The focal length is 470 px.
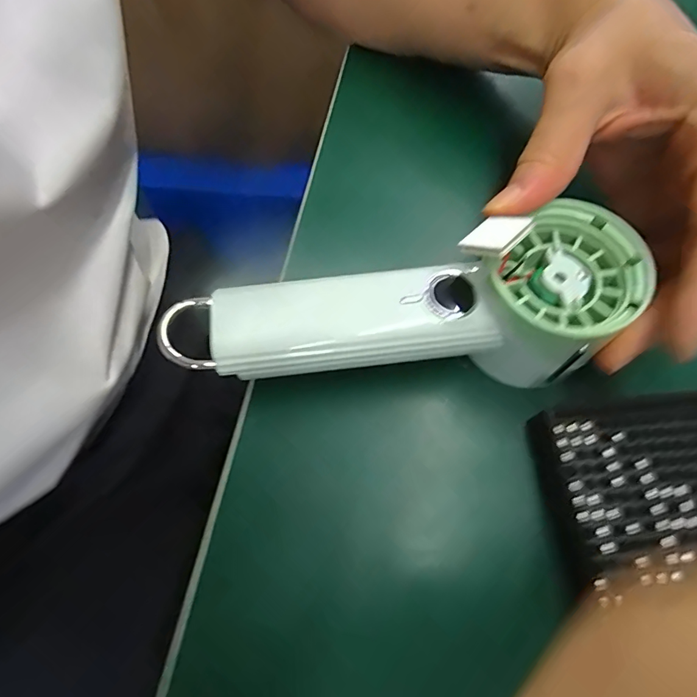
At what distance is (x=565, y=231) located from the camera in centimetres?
19.9

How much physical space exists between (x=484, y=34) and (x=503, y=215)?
138 mm

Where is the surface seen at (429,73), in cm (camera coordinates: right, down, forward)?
(5.6, -19.1, 32.2)

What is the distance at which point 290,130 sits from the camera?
810mm

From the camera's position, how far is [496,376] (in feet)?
0.721

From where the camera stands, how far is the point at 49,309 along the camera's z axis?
0.841 ft

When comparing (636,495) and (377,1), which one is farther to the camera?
(377,1)

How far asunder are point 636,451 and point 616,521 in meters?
0.031

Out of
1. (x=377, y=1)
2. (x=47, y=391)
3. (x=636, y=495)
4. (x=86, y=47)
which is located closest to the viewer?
(x=636, y=495)

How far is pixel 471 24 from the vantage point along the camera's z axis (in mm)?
256

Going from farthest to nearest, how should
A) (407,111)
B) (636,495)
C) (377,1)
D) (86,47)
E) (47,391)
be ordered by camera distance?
1. (407,111)
2. (377,1)
3. (47,391)
4. (86,47)
5. (636,495)

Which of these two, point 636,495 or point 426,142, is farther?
point 426,142

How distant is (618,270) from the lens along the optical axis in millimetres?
189

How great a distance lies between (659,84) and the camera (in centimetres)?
17.4

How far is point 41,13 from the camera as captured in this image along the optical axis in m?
0.212

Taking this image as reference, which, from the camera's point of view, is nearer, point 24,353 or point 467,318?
point 467,318

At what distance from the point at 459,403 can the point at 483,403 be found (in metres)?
0.013

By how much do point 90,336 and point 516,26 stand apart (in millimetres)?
294

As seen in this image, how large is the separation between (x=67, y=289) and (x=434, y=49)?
26.1 centimetres

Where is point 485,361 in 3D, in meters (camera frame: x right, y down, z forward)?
(0.064, 0.006, 0.217)

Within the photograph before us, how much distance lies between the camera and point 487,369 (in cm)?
22.1

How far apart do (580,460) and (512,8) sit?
0.745 ft

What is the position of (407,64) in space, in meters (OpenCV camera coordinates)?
(0.041, -0.196, 0.321)
